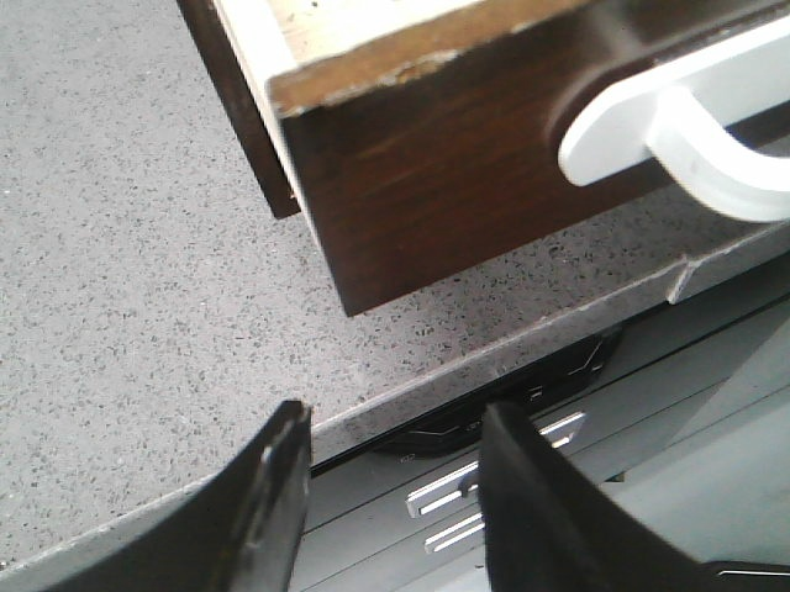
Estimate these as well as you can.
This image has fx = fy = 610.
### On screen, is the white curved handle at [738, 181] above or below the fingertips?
Above.

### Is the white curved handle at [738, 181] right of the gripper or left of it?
right

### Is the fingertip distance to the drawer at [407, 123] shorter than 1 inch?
No.

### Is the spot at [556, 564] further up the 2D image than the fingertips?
No.

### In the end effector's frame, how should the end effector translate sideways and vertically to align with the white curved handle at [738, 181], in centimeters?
right: 6.3 and up: 4.8

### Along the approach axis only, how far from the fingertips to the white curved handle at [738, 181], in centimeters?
1.2

